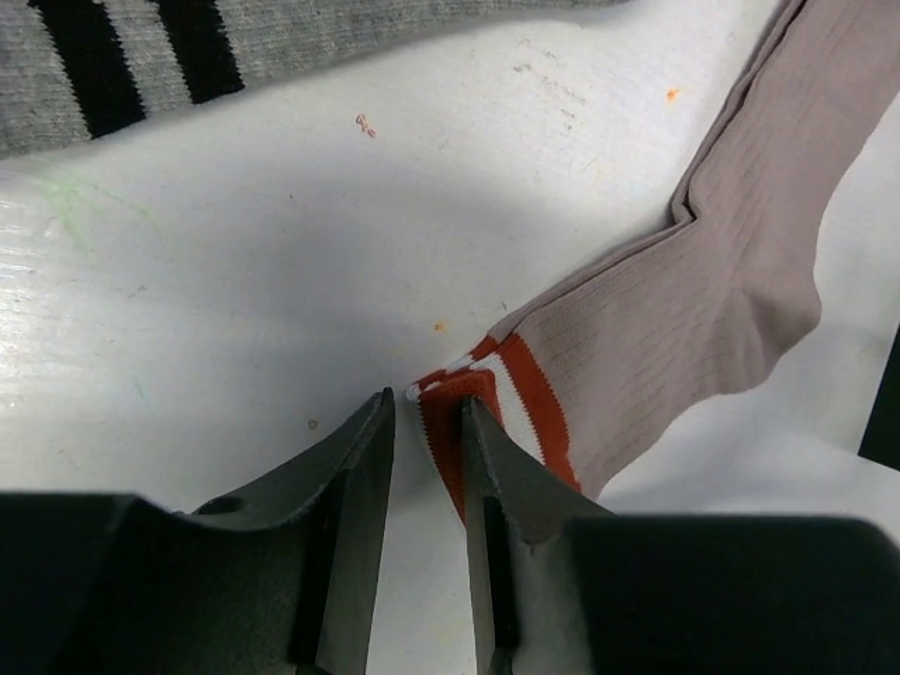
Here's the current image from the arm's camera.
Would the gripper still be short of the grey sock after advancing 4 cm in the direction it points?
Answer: No.
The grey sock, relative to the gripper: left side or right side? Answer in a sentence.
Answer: I'm going with left.
